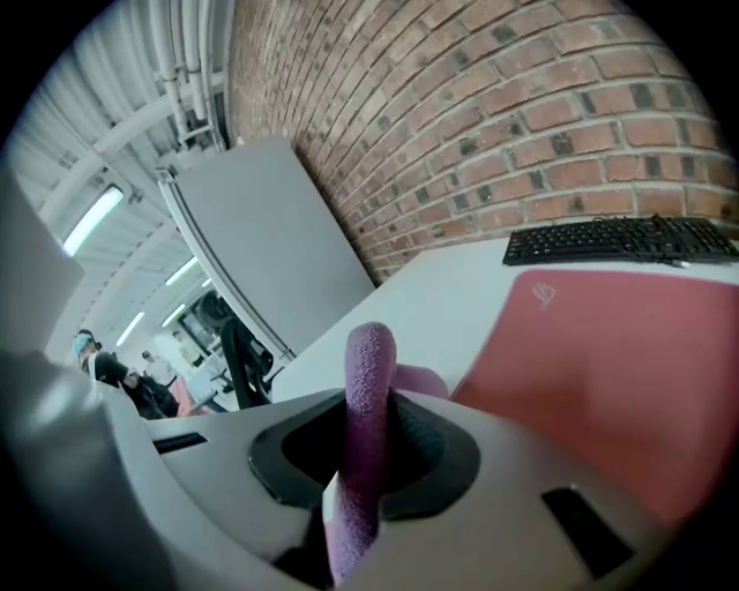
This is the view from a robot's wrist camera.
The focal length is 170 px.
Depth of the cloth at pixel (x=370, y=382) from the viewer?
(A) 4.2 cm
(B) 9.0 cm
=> (B)
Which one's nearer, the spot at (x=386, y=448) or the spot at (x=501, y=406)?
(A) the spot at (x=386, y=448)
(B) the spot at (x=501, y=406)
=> (A)
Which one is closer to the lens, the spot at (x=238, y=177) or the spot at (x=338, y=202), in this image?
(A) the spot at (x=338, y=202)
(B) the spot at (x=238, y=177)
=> (B)
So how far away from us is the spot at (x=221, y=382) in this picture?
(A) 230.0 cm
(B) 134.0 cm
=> (B)
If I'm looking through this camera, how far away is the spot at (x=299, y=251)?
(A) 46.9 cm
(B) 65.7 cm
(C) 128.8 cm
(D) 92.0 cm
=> (B)
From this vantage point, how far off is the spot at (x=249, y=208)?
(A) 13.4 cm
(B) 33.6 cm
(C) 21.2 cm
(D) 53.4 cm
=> (D)
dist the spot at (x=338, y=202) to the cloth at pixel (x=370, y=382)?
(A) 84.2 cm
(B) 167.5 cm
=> (A)
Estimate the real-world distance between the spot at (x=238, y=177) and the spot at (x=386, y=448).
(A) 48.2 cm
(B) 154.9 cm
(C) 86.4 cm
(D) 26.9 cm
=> (C)
